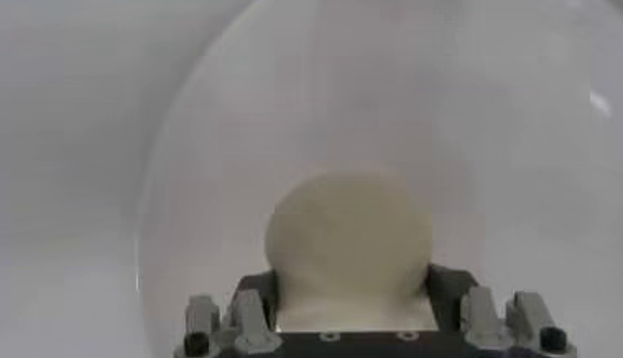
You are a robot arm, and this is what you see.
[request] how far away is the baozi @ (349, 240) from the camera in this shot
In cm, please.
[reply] 23.2 centimetres
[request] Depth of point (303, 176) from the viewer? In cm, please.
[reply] 28.3 centimetres
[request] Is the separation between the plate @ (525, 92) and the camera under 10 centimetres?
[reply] No
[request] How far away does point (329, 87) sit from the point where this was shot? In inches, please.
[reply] 11.0 inches
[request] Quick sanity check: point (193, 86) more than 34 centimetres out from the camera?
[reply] No
